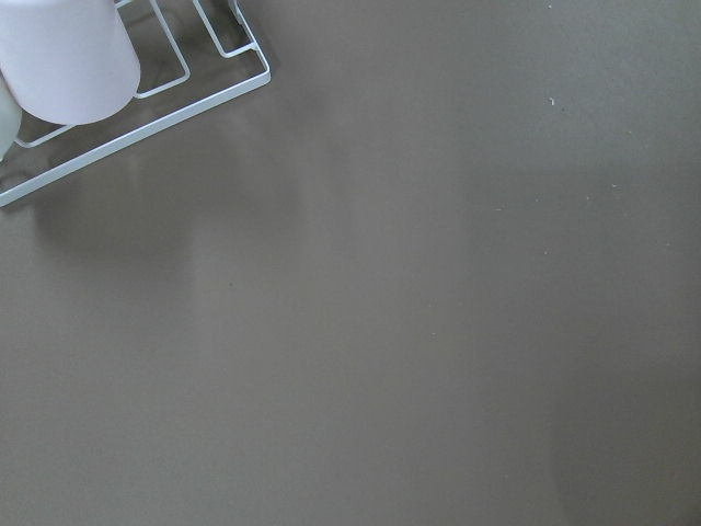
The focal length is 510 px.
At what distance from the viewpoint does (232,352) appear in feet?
1.200

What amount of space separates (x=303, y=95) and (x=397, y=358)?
8.49 inches

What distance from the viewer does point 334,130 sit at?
0.398 m

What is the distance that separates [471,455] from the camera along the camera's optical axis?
14.44 inches

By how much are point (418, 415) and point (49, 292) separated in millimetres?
279

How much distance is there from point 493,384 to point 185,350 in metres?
0.225

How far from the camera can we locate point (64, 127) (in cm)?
37.8

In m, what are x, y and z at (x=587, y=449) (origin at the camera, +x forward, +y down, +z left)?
(0.374, 0.135, -0.174)

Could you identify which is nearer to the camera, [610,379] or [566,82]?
[610,379]

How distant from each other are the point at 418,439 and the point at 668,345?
208mm

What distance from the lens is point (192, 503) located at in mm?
347

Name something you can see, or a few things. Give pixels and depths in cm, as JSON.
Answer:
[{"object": "cup rack", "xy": [140, 133], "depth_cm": 38.1}]

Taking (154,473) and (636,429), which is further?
(636,429)

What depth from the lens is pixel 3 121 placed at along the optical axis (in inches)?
11.44

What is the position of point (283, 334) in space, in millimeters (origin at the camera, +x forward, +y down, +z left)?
(370, 50, 49)

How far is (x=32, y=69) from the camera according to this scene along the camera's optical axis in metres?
0.262

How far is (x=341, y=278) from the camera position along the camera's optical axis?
380 millimetres
